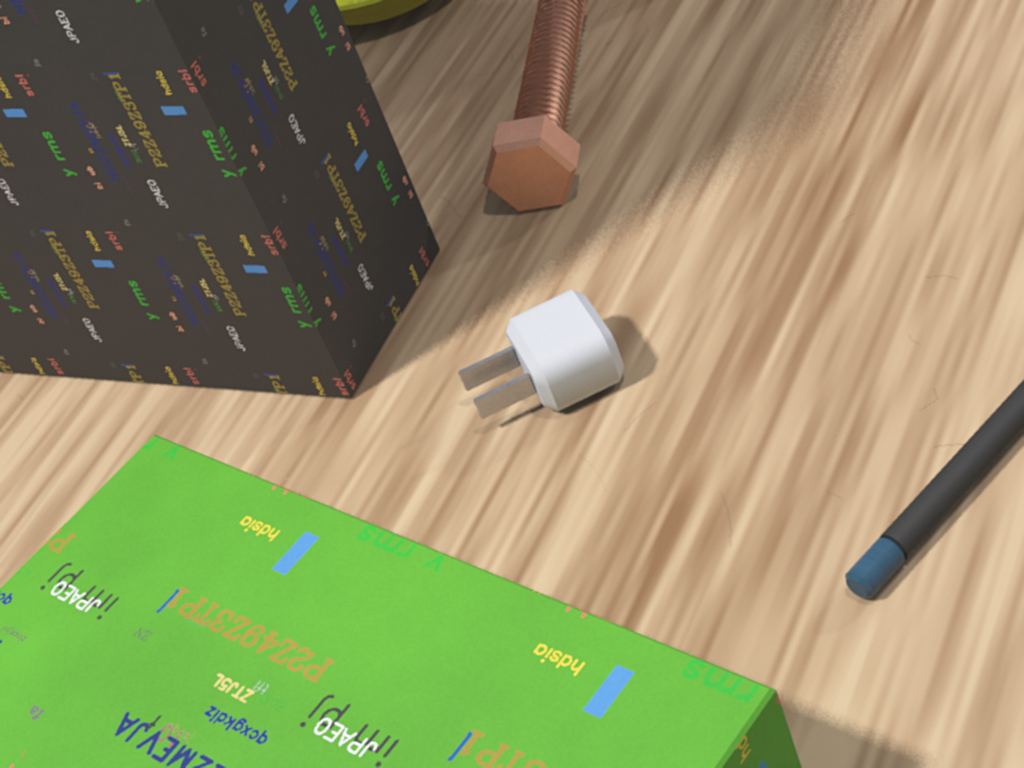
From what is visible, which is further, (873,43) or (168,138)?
(873,43)

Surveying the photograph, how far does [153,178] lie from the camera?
1.465ft

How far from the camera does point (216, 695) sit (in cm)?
36.4

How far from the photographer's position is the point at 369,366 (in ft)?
1.608

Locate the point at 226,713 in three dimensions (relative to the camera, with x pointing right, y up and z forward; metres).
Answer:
(-0.058, -0.067, 0.360)

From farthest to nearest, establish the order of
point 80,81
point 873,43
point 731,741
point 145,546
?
point 873,43 → point 80,81 → point 145,546 → point 731,741

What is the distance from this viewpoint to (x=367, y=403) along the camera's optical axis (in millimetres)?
481

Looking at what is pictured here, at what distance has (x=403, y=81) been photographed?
1.961 feet

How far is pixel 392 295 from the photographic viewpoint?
499mm

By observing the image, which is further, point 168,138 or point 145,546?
point 168,138

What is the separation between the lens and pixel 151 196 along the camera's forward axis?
0.452 m

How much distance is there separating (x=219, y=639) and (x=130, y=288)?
14.2cm

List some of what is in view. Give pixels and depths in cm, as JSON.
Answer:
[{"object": "bolt", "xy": [536, 132], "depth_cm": 50.6}]

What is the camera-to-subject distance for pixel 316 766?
34.3 cm

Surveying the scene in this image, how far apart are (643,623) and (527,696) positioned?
2.47 inches

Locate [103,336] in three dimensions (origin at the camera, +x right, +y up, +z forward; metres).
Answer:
(-0.117, 0.014, 0.507)

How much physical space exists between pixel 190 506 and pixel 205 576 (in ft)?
0.080

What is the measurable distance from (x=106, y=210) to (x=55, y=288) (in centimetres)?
4.6
